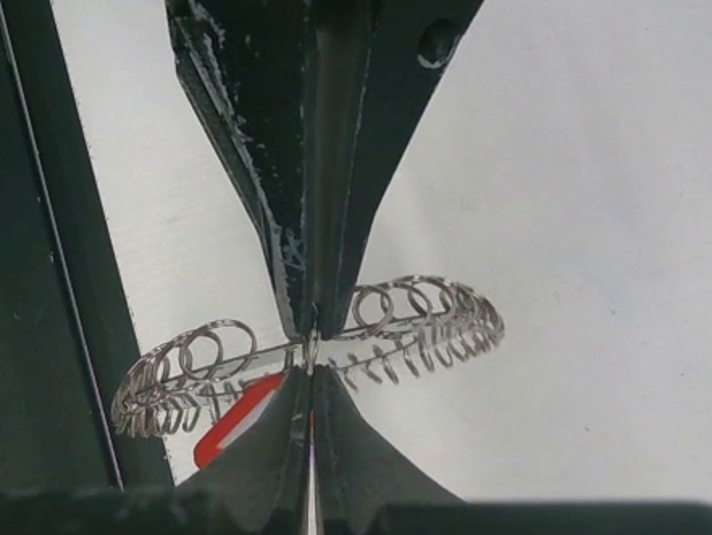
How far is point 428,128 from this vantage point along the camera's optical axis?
0.429 metres

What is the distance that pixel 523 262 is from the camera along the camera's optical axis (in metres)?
0.418

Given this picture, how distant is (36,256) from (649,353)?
1.312 ft

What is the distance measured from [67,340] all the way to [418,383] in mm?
224

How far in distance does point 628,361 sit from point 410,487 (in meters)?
0.375

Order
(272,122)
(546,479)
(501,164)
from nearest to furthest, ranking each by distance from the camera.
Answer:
(272,122), (546,479), (501,164)

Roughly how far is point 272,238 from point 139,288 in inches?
10.94

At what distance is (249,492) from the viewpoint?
0.251ft

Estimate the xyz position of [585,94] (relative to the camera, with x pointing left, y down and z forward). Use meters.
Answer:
(-0.154, -0.116, 0.442)

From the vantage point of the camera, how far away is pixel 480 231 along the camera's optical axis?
419mm

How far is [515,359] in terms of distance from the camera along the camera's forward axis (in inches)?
16.01

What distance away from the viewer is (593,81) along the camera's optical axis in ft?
1.459

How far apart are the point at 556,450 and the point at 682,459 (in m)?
0.082

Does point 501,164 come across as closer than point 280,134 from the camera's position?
No

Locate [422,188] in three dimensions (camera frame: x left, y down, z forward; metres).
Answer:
(-0.043, -0.051, 0.421)

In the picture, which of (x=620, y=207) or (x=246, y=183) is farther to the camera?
(x=620, y=207)

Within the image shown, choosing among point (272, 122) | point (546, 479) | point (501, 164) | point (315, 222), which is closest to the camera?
point (272, 122)

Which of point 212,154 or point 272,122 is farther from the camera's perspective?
point 212,154

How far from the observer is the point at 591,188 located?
1.415ft

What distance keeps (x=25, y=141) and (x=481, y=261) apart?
308mm

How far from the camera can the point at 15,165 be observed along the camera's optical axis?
1.309ft

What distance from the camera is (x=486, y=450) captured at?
15.55 inches

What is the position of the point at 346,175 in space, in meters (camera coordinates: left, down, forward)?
(0.002, -0.019, 0.130)
